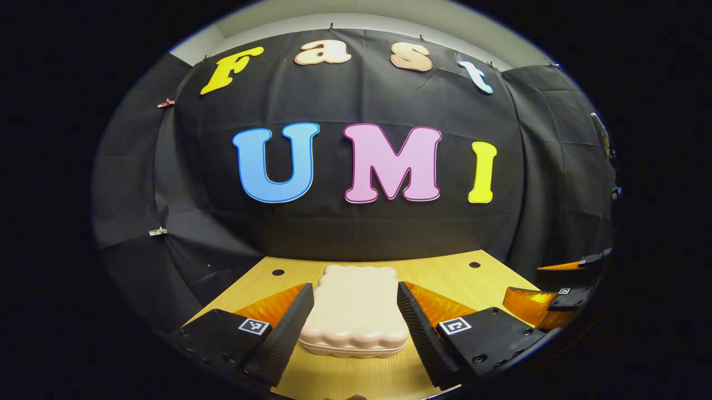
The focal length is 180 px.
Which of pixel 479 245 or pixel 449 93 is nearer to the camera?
pixel 449 93

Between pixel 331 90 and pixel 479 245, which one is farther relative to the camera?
pixel 479 245

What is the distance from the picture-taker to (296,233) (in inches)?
26.49

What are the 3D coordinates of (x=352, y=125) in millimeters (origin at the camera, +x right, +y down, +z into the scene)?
(-11, -305, 557)

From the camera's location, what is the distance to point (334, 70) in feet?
1.611

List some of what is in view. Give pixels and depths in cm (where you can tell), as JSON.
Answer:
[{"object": "wooden table", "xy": [445, 275], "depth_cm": 64.0}, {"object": "suitcase", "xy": [354, 314]}]

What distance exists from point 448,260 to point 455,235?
15.3 centimetres

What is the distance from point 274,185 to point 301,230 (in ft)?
0.733

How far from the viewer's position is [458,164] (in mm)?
618

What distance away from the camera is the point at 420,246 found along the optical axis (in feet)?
2.364

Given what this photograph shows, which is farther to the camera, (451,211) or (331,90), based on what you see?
(451,211)

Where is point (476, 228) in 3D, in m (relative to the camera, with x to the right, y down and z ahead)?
(0.573, 0.133, 0.696)

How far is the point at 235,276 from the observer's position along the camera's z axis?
0.637 m

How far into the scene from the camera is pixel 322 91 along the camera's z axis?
51.5 cm

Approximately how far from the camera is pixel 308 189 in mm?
610

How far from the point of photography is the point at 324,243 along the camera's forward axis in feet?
2.284

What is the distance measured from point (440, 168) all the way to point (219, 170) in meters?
0.887

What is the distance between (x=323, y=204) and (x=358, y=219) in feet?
0.475
